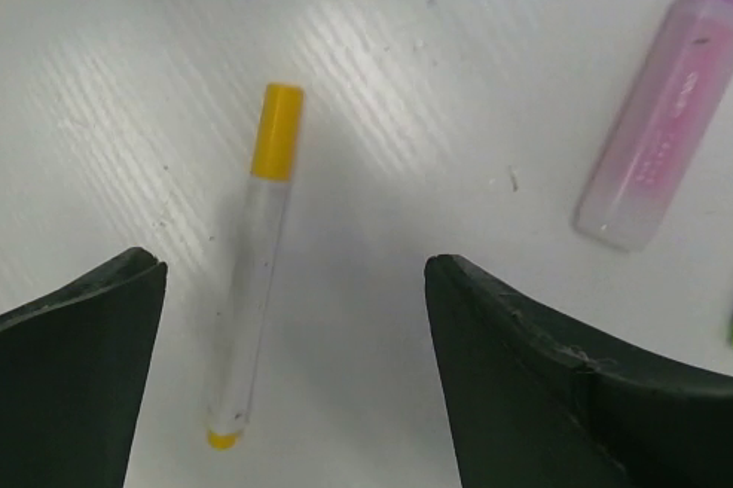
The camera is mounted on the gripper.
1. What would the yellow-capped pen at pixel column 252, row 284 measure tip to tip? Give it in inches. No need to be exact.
It's about 5 in long.
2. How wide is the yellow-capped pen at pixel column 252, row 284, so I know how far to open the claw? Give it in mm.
13 mm, roughly.
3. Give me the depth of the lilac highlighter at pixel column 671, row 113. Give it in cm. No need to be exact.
Approximately 17 cm.
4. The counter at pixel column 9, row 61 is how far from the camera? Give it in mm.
The counter at pixel column 9, row 61 sits about 195 mm away.
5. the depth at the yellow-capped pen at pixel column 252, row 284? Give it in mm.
About 196 mm from the camera.
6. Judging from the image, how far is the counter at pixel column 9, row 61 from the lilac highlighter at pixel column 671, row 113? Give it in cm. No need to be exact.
Roughly 21 cm.
